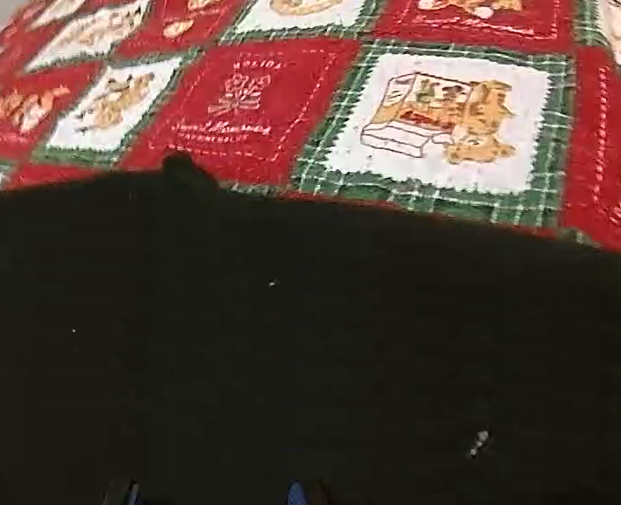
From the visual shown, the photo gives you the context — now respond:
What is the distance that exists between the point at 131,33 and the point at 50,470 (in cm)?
30.8

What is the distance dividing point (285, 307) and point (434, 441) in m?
0.052

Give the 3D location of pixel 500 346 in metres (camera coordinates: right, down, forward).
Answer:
(0.041, 0.019, 0.109)

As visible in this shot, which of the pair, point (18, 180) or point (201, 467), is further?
point (18, 180)

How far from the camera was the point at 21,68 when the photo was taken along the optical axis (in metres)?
0.405

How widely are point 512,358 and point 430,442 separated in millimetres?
25

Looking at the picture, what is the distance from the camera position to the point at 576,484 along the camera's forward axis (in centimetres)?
8.6

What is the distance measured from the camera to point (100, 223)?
0.181 m

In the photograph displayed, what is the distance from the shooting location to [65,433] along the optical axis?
0.436 feet

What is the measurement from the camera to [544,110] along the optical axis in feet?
0.554

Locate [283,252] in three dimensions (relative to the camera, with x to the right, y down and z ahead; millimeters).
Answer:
(-7, 0, 144)

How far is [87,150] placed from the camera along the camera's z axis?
254mm

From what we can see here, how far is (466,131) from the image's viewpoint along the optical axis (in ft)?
0.571

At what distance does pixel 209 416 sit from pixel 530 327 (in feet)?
0.255

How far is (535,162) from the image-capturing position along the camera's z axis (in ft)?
0.513

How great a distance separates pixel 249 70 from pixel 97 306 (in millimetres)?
139

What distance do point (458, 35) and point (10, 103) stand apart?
12.88 inches

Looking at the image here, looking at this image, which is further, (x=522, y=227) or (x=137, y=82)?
(x=137, y=82)

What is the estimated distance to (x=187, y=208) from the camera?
167mm

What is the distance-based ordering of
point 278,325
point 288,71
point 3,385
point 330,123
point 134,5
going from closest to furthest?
1. point 278,325
2. point 3,385
3. point 330,123
4. point 288,71
5. point 134,5

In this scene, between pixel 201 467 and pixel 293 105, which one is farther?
pixel 293 105

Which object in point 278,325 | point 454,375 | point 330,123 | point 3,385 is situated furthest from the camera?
point 330,123

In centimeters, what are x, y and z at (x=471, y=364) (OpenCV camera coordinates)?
(3.5, 2.2, 10.8)
